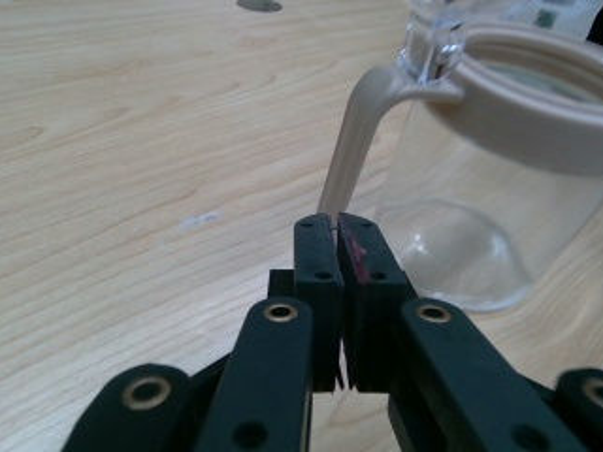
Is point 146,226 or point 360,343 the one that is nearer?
point 360,343

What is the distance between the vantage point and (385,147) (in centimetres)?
26.3

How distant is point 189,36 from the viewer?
1.158 ft

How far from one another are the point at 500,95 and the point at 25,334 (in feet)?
0.576

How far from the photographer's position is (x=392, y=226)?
0.175 metres

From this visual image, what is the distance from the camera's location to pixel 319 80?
0.323 m

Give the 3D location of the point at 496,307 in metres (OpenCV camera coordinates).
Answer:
(0.084, 0.035, 0.177)

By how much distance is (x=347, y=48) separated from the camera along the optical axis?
382 millimetres

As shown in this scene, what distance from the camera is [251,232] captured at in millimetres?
194

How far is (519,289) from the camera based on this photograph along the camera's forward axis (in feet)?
0.558

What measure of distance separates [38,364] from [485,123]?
16.5 cm

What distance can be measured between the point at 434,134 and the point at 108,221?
146 mm

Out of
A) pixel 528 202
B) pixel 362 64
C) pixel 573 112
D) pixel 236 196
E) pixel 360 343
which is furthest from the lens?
pixel 362 64

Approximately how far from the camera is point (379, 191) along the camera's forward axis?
0.752 ft

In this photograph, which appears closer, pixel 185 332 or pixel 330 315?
pixel 330 315

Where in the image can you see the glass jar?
(496,189)

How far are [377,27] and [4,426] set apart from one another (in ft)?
1.469

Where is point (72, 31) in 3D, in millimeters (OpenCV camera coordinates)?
(-189, -161, 331)
